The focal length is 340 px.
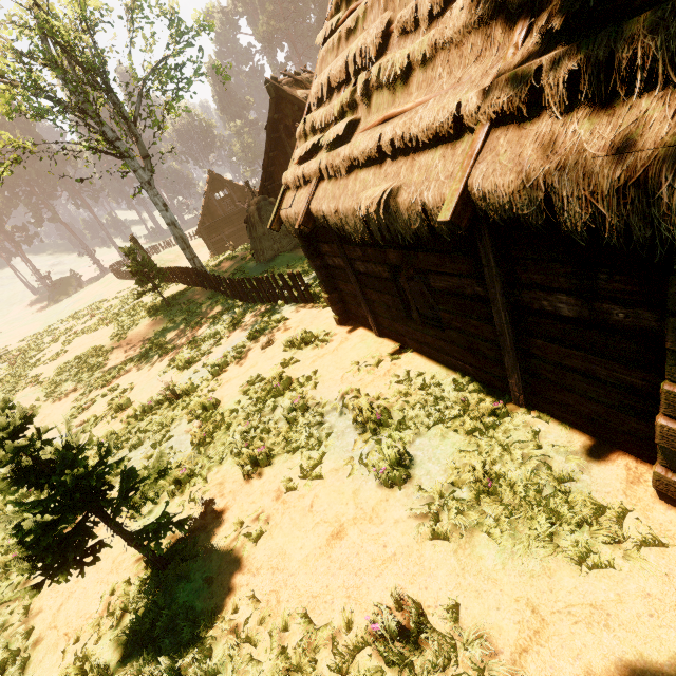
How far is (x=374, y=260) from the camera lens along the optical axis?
6.56 meters

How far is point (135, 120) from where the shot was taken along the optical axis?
16.6 meters

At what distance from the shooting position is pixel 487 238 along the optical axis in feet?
12.7

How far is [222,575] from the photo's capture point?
499 cm

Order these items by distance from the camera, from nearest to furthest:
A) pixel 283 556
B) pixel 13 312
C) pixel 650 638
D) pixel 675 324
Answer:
pixel 675 324
pixel 650 638
pixel 283 556
pixel 13 312

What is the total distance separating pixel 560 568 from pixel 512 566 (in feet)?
1.46

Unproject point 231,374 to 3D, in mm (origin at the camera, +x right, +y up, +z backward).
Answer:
(-3239, -1112, -10312)

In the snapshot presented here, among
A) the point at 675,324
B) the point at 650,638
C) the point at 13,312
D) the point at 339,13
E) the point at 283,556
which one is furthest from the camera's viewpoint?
the point at 13,312

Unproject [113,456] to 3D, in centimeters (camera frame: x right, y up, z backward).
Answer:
(-611, -323, -920)

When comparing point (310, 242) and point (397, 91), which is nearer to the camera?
point (397, 91)

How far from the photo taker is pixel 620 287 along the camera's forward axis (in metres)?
3.05

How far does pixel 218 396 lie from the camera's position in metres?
9.52

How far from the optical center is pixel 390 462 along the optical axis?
5.10 meters

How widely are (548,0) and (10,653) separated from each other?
10.7 metres

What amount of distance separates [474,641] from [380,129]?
20.2 feet

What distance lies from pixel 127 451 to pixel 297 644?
746 centimetres

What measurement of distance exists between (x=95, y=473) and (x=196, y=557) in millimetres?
2361

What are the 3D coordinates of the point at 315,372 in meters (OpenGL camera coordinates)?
(-0.57, -0.85, -8.41)

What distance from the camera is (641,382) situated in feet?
11.2

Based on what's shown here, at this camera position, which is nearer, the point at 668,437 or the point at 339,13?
the point at 668,437

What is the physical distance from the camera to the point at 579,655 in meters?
2.96

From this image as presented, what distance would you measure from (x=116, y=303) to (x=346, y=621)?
28.1 m

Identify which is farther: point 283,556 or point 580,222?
point 283,556
